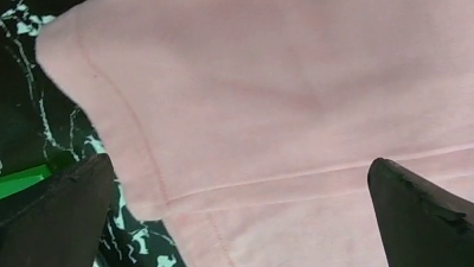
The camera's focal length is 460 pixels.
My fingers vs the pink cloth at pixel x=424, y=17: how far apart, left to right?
right by 64 millimeters
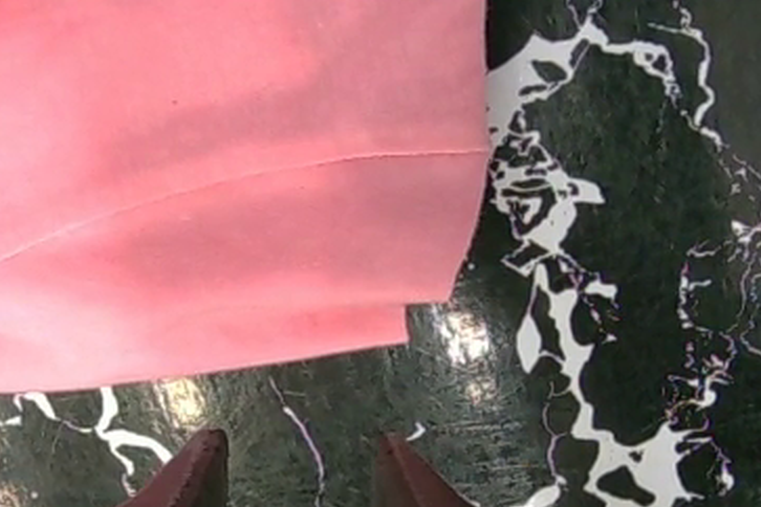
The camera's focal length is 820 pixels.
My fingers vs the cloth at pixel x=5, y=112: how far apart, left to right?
left by 72 millimeters
